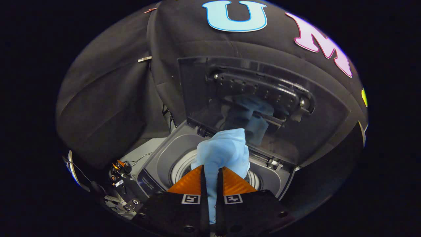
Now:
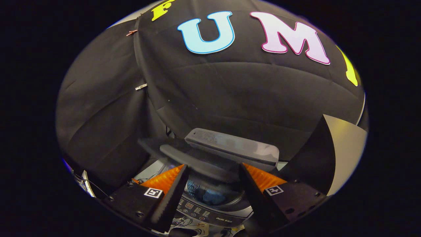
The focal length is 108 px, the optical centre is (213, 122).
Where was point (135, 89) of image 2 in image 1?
[138, 60]
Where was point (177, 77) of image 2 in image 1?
[189, 51]
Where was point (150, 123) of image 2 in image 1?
[146, 100]
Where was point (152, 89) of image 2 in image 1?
[156, 63]
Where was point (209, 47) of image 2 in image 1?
[235, 26]
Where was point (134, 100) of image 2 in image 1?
[134, 72]
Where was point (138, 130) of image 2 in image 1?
[131, 106]
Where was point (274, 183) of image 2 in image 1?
on the gripper
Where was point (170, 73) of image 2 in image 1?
[181, 46]
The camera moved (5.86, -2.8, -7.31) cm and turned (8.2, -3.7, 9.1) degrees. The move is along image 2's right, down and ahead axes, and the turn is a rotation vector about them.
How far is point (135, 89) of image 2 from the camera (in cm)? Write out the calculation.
Match in image 1: (138, 60)
Lens distortion: too large to triangulate
Depth by eye ≈ 68.3 cm
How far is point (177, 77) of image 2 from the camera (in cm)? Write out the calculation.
Match in image 1: (189, 51)
Lens distortion: too large to triangulate
Depth by eye ≈ 59.4 cm
